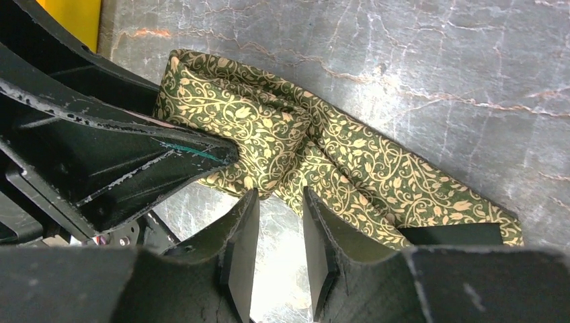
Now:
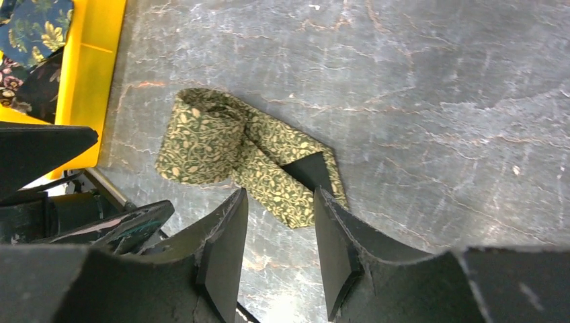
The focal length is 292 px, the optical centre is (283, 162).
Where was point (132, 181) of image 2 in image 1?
hidden
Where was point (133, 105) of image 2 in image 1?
[129, 61]
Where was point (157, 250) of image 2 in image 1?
on the gripper
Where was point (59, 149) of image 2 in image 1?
moved
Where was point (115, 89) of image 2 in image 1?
[104, 37]
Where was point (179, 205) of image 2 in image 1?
[191, 204]
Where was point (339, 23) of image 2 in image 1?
out of view
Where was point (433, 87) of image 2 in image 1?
out of view
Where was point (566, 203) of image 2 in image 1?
out of view
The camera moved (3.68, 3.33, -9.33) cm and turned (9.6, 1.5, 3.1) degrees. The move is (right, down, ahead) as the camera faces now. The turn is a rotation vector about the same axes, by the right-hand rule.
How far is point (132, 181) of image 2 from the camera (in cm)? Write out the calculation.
In image 1: hidden, so can't triangulate
Depth ≈ 38.9 cm
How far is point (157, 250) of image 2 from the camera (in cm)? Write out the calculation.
In image 1: it moves with the camera, so can't triangulate
Depth ≈ 7.2 cm
